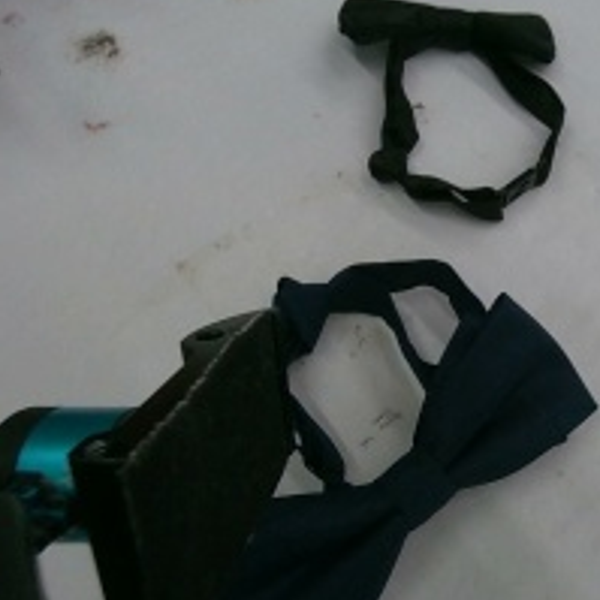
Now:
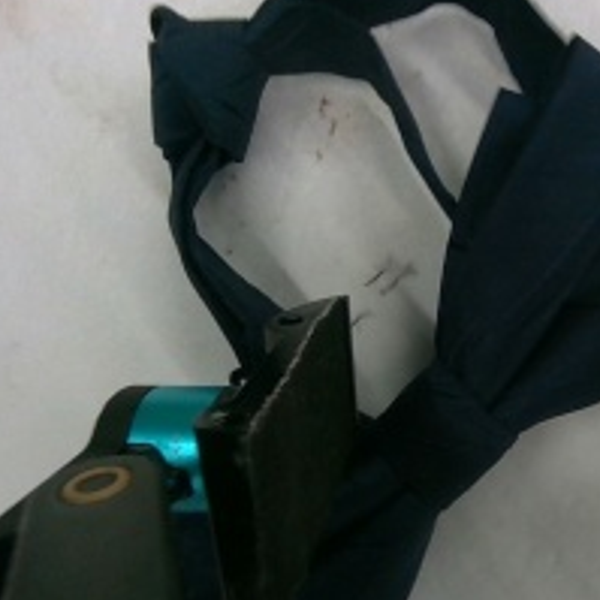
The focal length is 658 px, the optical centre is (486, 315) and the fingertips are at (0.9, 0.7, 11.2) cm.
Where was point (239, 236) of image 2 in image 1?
[303, 393]
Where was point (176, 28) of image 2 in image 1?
[291, 286]
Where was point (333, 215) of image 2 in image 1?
[356, 386]
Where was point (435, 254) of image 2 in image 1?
[414, 407]
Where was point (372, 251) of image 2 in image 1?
[378, 405]
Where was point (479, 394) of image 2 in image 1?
[440, 460]
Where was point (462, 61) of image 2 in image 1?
[431, 314]
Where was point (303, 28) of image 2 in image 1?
[353, 288]
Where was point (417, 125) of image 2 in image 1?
[408, 339]
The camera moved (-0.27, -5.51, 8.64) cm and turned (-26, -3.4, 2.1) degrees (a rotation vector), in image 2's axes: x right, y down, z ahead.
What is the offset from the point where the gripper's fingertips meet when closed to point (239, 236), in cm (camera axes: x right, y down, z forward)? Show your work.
Match in image 1: (303, 393)
Lens distortion: small
With the camera's turn undone = (303, 393) rotated by (26, 3.4, -2.1) degrees = (335, 93)
Shift in y = 93 - 236 = -143 px
Pixels from centre = 93 - 315 = -222 px
Depth = (focal length * move down - pixels from centre * move ahead) / shift = (658 * (-5.51) - (-222) * 8.64) / (-143) = (-3625.58 - (-1918.08)) / (-143) = -1707.5 / (-143) = 11.9 cm
Right of the camera = (x - centre x) * depth / focal length = (239 - 486) * 11.9 / 658 = -4.5 cm
Down from the camera = (y - centre y) * depth / focal length = (236 - 315) * 11.9 / 658 = -1.4 cm
Offset = (right, down, depth) - fingertips = (-4.5, -1.4, 11.9) - (0.9, 0.7, 11.2) = (-5.4, -2.1, 0.7) cm
Is that point where the fingertips would close? no
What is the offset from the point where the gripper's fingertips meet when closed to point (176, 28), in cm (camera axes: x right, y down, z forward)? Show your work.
Match in image 1: (291, 286)
Lens distortion: small
With the camera's turn undone = (291, 286) rotated by (26, 3.4, -2.1) degrees = (304, -31)
Shift in x = 304 - 176 = 128 px
Pixels from centre = 304 - 486 = -182 px
Depth = (focal length * move right - pixels from centre * move ahead) / shift = (658 * (-0.27) - (-182) * 8.64) / 128 = (-177.66 - (-1572.48)) / 128 = 1394.82 / 128 = 10.9 cm
Right of the camera = (x - centre x) * depth / focal length = (176 - 486) * 10.9 / 658 = -5.1 cm
Down from the camera = (y - centre y) * depth / focal length = (28 - 315) * 10.9 / 658 = -4.8 cm
Offset = (right, down, depth) - fingertips = (-5.1, -4.8, 10.9) - (0.9, 0.7, 11.2) = (-6.0, -5.5, -0.3) cm
Is that point where the fingertips would close? no
